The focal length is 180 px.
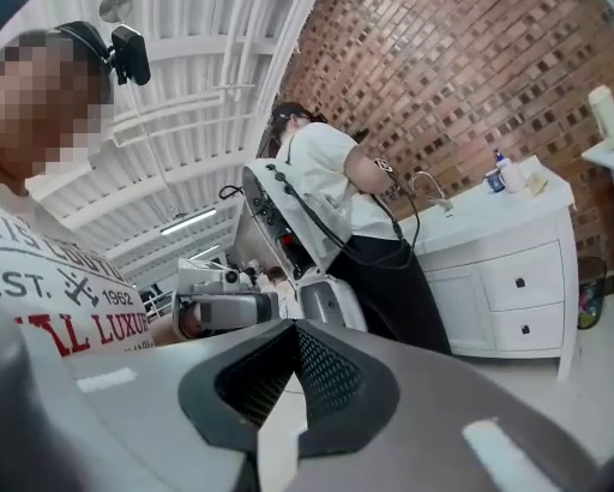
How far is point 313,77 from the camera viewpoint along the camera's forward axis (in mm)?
1227

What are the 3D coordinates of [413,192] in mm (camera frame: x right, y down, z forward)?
(726, -354, 1104)

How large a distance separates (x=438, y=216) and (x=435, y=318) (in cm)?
57.3

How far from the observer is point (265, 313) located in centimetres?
16.5

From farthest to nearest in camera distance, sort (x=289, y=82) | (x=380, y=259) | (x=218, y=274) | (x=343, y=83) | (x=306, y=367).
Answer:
(x=289, y=82) > (x=343, y=83) > (x=380, y=259) > (x=218, y=274) > (x=306, y=367)

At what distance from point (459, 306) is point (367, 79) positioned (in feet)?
4.77

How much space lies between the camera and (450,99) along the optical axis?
64.4 centimetres

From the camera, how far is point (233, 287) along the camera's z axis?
0.22 m

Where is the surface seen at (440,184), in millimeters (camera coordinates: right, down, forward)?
(826, -367, 934)

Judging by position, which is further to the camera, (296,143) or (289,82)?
(289,82)

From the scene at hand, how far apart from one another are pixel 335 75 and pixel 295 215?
4.493 ft

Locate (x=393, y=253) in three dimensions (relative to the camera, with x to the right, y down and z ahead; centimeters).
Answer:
(29.8, 2.9, 59.0)

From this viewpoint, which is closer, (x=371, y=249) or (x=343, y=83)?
(x=371, y=249)

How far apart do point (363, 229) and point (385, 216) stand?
0.351ft

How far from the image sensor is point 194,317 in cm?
18.9

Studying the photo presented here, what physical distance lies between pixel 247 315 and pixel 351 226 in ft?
1.64

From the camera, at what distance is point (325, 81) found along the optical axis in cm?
116.5

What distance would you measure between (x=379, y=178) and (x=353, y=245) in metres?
0.26

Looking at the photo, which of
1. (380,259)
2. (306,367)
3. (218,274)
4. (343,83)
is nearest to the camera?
(306,367)

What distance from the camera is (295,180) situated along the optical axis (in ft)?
1.94

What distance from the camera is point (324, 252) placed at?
558mm

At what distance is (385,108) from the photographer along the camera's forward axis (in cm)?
95.9

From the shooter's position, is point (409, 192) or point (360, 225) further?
point (409, 192)
